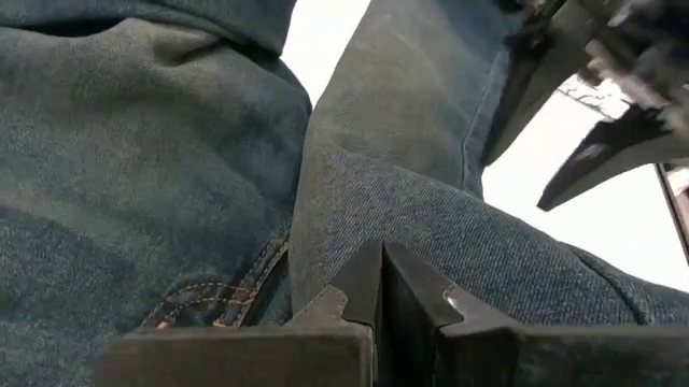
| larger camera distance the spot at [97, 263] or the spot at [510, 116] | spot at [510, 116] |
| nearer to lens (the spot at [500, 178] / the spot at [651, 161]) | spot at [651, 161] |
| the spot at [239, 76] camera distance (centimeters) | 19.1 |
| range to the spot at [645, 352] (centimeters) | 3.5 |
